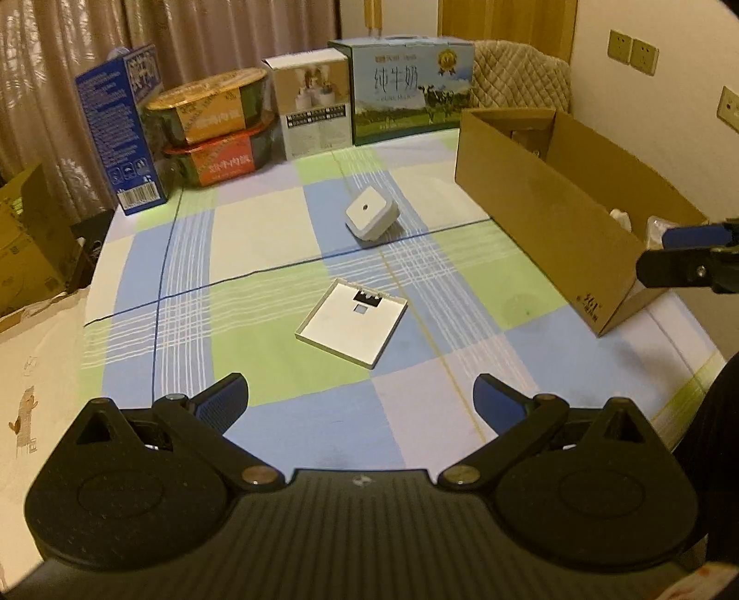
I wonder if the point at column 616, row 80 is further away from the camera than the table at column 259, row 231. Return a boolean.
True
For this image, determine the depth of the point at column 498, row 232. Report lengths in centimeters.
The camera is 44 cm from the point at column 498, row 232.
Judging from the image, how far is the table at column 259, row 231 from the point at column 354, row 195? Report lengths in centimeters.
Close to 15 cm.
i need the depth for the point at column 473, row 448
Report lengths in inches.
10 in, roughly.
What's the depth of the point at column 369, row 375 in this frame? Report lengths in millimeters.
Looks like 311 mm.
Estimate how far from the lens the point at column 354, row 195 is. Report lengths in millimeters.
The camera is 507 mm from the point at column 354, row 195.
